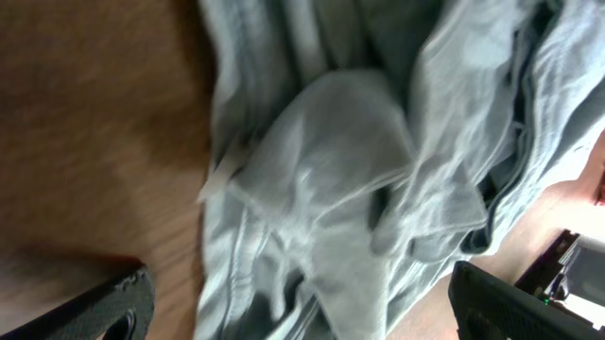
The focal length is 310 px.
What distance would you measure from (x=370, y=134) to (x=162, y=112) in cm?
6.2

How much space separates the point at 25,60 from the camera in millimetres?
65

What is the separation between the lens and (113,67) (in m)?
0.074

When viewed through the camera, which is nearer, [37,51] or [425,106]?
[37,51]

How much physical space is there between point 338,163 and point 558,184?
1.400 ft

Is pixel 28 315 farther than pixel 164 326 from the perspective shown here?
No

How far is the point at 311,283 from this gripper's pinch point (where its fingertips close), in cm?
4.1

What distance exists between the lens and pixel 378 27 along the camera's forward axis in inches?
4.24

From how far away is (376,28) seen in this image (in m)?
0.108

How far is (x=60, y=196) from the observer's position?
0.076m

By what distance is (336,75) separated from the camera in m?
0.099

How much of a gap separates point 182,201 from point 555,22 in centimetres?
20.1

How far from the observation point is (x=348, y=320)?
0.451ft

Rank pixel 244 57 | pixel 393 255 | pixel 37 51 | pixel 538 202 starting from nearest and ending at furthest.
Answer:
pixel 37 51 → pixel 244 57 → pixel 393 255 → pixel 538 202

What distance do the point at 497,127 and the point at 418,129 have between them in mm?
100

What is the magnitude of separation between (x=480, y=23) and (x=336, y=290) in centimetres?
13.6

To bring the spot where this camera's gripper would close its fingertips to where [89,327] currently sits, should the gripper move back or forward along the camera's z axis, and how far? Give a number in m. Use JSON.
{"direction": "back", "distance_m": 0.027}

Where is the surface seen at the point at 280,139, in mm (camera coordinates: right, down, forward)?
(-7, -9, 92)

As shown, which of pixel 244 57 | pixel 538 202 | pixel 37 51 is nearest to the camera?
pixel 37 51

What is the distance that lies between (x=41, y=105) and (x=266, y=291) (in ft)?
0.320

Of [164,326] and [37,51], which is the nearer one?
[37,51]

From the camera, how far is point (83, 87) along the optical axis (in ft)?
0.236

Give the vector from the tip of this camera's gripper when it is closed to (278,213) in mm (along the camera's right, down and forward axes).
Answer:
(-7, -20, 0)

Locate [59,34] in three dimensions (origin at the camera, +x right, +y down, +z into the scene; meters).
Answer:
(-0.053, -0.030, 0.066)

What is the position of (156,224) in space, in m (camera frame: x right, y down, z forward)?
(-0.045, 0.016, 0.094)

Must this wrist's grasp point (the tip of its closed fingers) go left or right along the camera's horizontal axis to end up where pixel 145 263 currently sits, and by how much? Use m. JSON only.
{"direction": "left", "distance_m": 0.049}

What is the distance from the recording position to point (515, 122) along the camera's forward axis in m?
0.179
